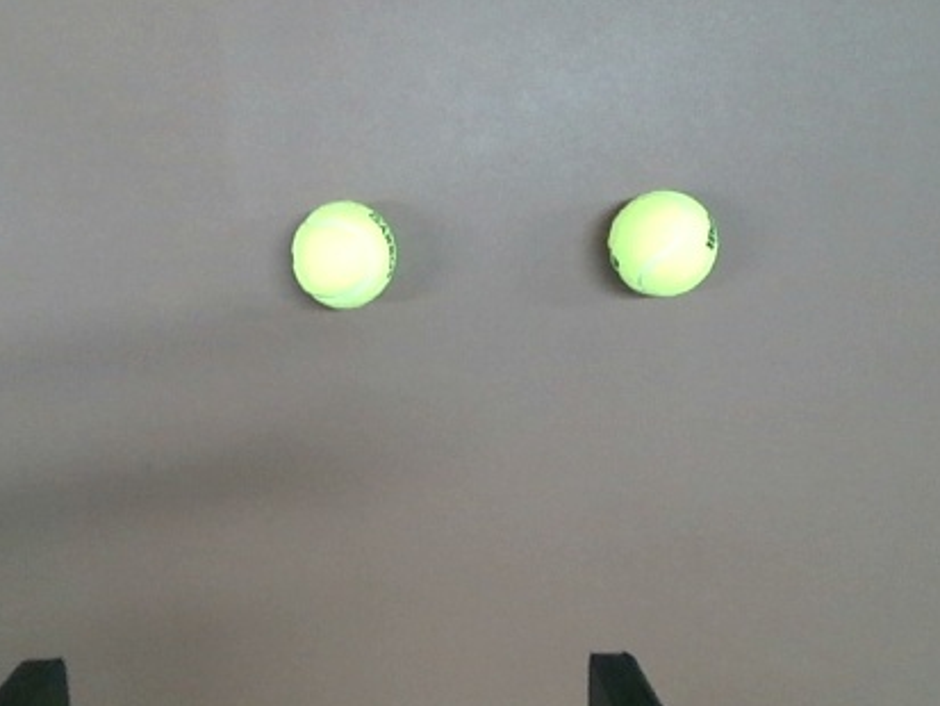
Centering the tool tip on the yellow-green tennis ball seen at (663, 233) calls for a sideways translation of 18.5 centimetres to the right.
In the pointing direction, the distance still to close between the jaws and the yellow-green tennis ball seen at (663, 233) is 39.2 centimetres.
